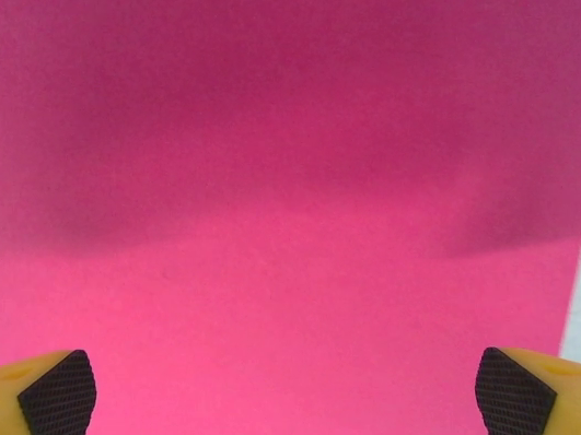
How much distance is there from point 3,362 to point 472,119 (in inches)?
6.02

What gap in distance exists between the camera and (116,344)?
0.130 m

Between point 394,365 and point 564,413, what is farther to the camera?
point 394,365

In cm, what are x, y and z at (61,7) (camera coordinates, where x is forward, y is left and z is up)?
(8.7, 4.8, 4.4)

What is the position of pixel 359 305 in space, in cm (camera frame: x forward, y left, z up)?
(12.3, -2.0, -2.5)

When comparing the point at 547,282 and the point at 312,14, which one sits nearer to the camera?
the point at 312,14

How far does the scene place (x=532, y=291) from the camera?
0.121 metres

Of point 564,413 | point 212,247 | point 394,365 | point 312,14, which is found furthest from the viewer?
point 394,365

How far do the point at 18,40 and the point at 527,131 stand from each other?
11.6 cm

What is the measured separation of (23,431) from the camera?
0.070m

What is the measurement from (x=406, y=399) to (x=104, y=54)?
0.133m

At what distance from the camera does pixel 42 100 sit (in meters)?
0.095

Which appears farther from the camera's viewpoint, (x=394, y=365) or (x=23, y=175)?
(x=394, y=365)

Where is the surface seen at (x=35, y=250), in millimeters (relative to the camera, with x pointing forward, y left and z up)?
(114, 69, -9)

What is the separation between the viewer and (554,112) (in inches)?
3.86

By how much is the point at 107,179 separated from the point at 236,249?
0.037m

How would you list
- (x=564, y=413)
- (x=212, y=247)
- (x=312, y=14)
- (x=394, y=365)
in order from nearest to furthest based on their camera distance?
(x=564, y=413) → (x=312, y=14) → (x=212, y=247) → (x=394, y=365)

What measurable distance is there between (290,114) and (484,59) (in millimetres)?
43

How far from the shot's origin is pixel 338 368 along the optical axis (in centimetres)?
13.5

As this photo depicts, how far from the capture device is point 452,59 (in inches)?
3.65

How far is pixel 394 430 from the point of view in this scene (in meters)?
0.148

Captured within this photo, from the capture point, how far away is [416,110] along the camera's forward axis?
0.098 metres

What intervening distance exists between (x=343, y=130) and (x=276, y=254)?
0.037 m
